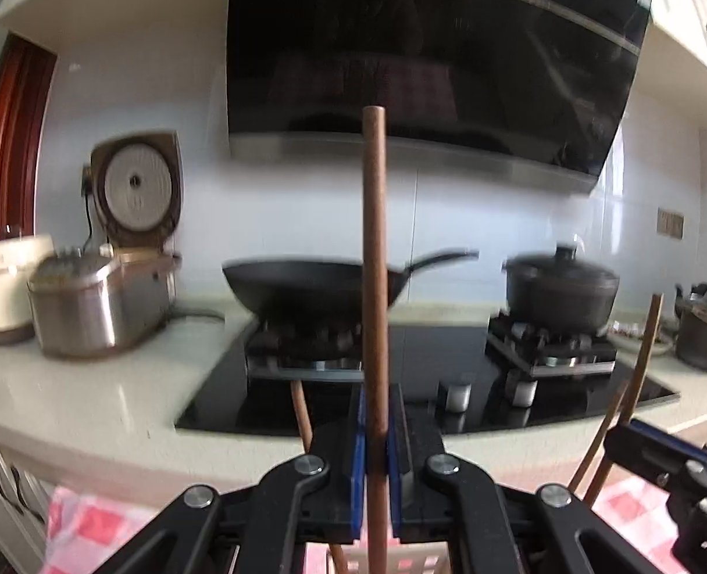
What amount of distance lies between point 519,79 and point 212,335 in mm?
830

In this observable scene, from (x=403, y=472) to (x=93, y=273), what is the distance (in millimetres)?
597

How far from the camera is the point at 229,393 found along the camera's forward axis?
1.492ft

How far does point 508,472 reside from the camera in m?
0.315

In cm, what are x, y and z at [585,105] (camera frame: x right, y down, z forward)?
(52.1, -43.0, 62.0)

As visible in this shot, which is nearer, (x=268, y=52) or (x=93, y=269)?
(x=93, y=269)

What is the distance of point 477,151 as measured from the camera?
2.380 feet

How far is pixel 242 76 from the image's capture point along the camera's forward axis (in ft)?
1.980

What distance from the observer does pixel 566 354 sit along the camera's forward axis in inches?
21.41

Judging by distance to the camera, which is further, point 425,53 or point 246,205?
point 246,205

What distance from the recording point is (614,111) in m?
0.616

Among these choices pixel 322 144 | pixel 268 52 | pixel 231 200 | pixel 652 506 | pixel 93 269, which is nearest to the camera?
pixel 652 506

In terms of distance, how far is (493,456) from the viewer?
343mm

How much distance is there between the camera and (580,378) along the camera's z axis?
1.739ft

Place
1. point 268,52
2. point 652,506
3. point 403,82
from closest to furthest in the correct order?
point 652,506 → point 268,52 → point 403,82

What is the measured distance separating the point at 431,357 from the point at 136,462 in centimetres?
49.9

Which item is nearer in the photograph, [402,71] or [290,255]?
[402,71]

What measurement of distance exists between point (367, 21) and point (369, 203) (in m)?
0.658

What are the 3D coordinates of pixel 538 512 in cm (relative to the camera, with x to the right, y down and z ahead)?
(3.9, 4.7, 5.7)

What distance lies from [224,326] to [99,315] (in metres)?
0.292

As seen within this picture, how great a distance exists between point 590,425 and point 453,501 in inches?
18.09

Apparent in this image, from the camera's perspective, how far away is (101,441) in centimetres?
31.3

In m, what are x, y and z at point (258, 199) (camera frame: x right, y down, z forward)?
(-0.230, -0.211, 0.829)
